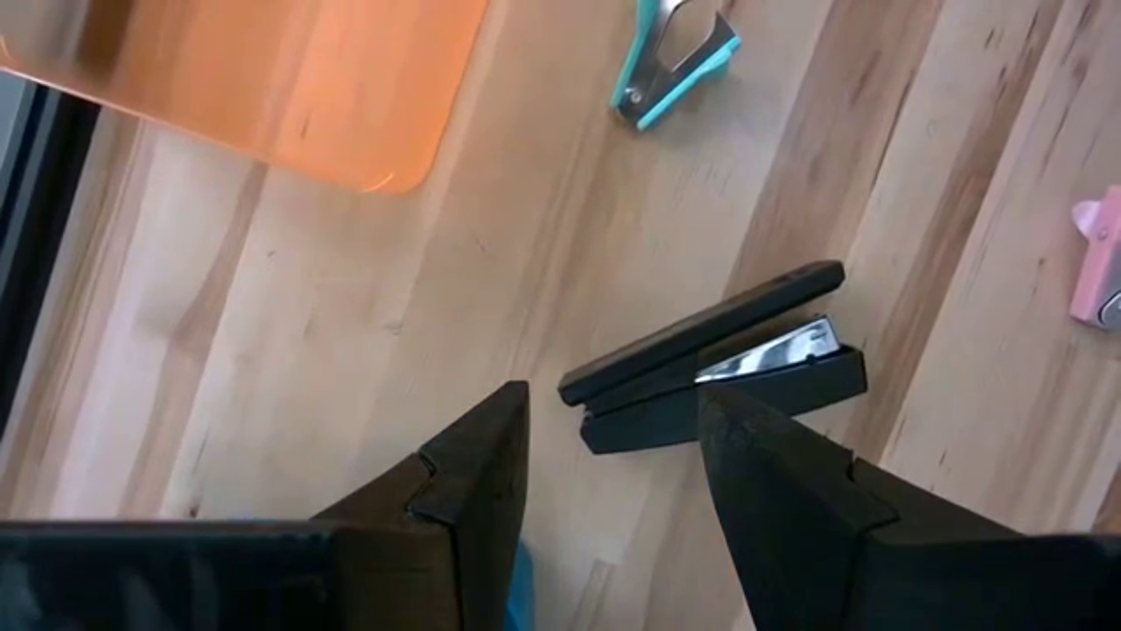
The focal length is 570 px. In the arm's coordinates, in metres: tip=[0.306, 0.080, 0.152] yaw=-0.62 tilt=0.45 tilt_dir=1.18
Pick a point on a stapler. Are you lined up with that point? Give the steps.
Stapler: at (789, 365)
Where the gripper would land: (623, 393)
Gap right in the image: about 0.066 m
Gap up in the image: about 0.010 m
Image right, in the arm's axes = (cos(yaw), sin(yaw)) = (cos(-0.62), sin(-0.62)) = (0.814, -0.581)
Image up, in the arm's axes = (-sin(yaw), cos(yaw)) = (0.581, 0.814)
Move = gap right * image right + gap up * image up = 0.066 * (0.814, -0.581) + 0.010 * (0.581, 0.814) = (0.060, -0.030) m
New position = tip + move = (0.306, 0.080) + (0.060, -0.030) = (0.366, 0.050) m
Length of the move = sqrt(0.060^2 + (-0.030)^2) = 0.067 m
Lined up (within 0.02 m)? 0.067 >= 0.02, so no
